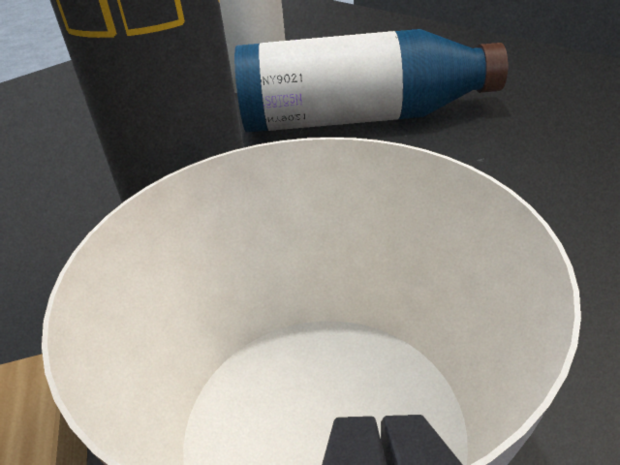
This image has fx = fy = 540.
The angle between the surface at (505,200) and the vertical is 7 degrees.
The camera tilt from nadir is 52 degrees.
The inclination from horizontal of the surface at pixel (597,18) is 90 degrees.
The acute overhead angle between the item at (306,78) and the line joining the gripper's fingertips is 1 degree.
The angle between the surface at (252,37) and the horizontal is 90 degrees.
